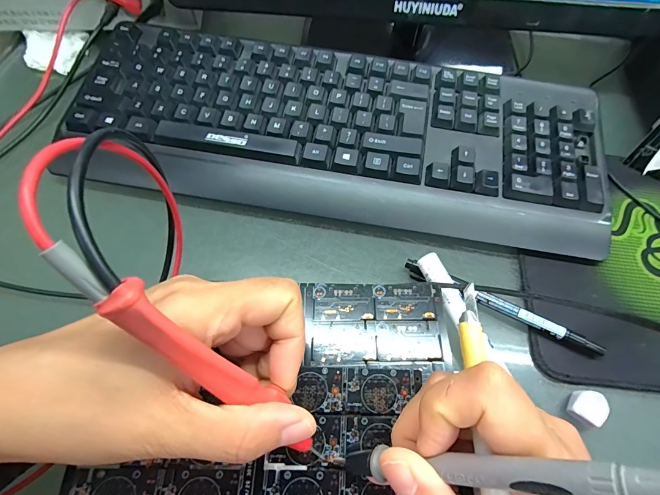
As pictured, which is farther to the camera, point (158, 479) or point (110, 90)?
point (110, 90)

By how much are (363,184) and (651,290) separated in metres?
0.232

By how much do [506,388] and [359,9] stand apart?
1.052 feet

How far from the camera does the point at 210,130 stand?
295 mm

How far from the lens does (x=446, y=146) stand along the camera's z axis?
291mm

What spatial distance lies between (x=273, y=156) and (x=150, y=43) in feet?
0.536

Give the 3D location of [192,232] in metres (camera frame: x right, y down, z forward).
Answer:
(-0.105, -0.012, 0.285)

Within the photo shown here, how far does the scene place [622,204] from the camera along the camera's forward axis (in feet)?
0.970

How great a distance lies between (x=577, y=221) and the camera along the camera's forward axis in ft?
0.870

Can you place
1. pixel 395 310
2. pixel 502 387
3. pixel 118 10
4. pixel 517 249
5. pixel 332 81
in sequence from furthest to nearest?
pixel 118 10 → pixel 332 81 → pixel 517 249 → pixel 395 310 → pixel 502 387

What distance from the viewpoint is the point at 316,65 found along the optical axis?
12.49 inches

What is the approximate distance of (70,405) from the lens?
0.125 m

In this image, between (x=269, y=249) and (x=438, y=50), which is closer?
(x=269, y=249)

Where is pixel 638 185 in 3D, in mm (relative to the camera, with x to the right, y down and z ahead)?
(275, -55, 306)

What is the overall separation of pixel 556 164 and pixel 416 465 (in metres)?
0.254

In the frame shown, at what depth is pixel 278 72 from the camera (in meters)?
0.316

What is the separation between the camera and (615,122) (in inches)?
13.87

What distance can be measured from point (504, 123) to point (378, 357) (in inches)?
8.69

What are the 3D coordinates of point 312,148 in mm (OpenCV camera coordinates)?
(-13, -78, 286)

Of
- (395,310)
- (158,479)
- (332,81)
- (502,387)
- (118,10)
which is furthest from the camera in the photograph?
(118,10)

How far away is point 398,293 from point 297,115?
0.171m

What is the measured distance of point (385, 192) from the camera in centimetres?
27.7

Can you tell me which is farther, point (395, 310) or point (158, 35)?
point (158, 35)
